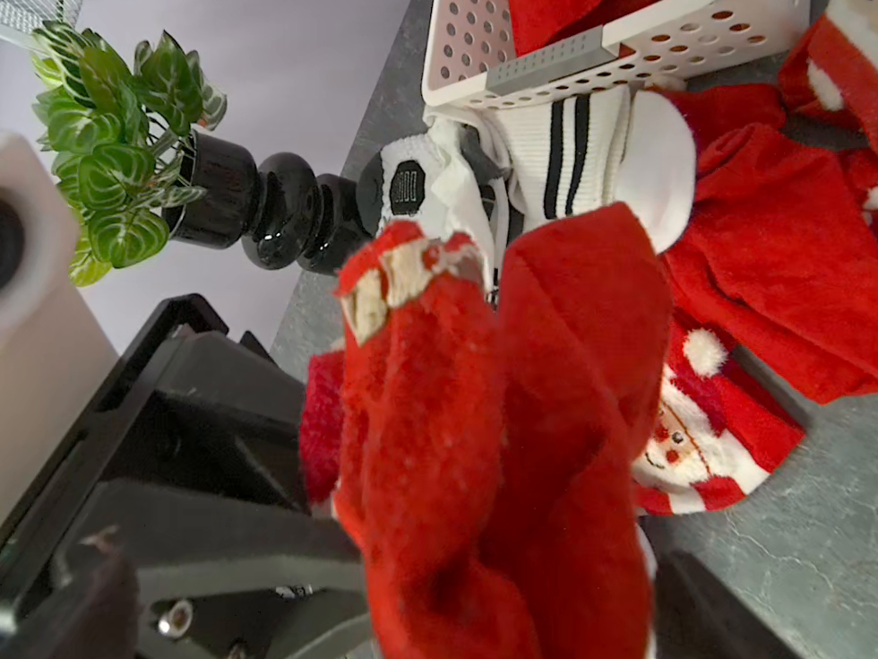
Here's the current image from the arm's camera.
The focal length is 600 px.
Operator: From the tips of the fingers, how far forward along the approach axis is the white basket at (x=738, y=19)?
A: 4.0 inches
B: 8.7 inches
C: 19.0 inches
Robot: B
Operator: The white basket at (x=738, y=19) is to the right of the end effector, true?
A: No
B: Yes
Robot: B
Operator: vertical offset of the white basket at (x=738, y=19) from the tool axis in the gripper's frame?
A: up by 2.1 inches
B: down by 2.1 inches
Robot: A
